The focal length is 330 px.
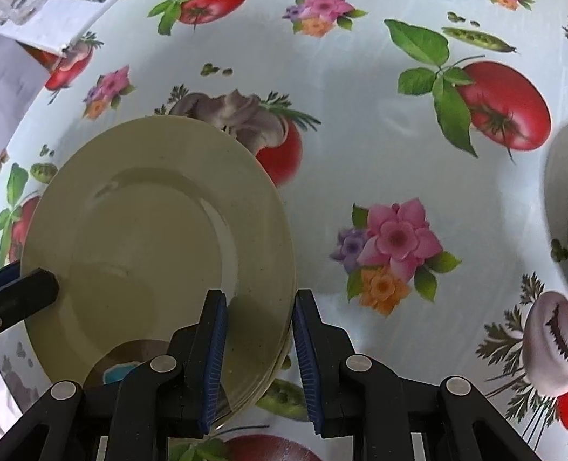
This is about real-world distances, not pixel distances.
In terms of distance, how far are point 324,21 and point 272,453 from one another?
0.874 feet

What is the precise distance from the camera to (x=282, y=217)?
0.12 meters

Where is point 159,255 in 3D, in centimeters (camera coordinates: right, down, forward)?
(-5.5, 1.1, 14.0)

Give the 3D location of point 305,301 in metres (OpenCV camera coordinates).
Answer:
(0.007, 0.024, 0.112)

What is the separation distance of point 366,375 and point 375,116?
5.59 inches

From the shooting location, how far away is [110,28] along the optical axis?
26.1 cm

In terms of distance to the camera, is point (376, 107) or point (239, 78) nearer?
point (376, 107)

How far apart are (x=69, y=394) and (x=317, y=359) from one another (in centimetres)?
6.4

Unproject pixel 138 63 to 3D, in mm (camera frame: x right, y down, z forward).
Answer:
(-118, -138, 230)

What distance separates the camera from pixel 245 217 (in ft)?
0.43

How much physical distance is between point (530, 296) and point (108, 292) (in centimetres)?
20.7

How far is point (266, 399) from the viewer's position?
14.4 centimetres

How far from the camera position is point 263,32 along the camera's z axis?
209 millimetres

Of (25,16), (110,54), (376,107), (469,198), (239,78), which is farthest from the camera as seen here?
(25,16)

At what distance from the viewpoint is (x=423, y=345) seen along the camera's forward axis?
13.7 centimetres

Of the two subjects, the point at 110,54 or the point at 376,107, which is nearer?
the point at 376,107

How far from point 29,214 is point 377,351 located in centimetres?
27.0

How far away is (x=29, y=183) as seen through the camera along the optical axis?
22.3cm

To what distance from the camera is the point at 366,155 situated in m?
0.17

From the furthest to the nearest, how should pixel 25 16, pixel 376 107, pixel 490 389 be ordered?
1. pixel 25 16
2. pixel 376 107
3. pixel 490 389

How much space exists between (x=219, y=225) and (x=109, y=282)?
0.06 m

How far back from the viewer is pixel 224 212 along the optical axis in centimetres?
13.4

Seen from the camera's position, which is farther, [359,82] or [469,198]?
[359,82]
